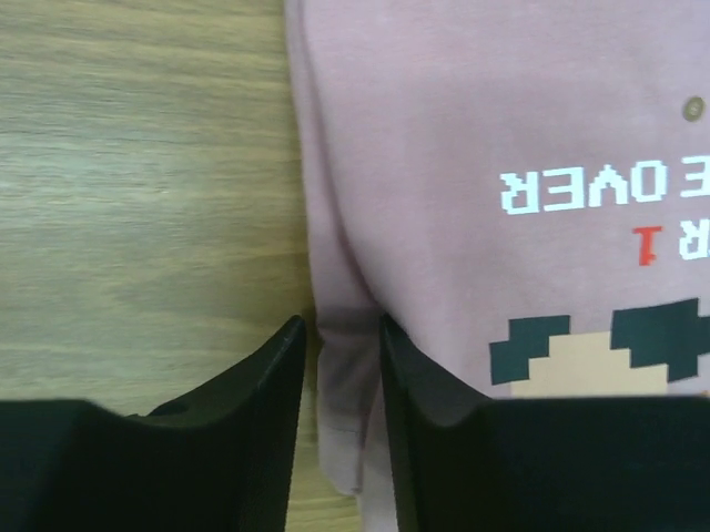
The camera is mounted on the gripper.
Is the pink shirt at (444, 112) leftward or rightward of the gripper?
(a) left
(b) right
b

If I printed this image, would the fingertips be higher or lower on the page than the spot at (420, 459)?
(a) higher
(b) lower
a

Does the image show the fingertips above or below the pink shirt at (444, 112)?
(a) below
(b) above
a

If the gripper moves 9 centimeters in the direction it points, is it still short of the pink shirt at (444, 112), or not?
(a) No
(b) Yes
a

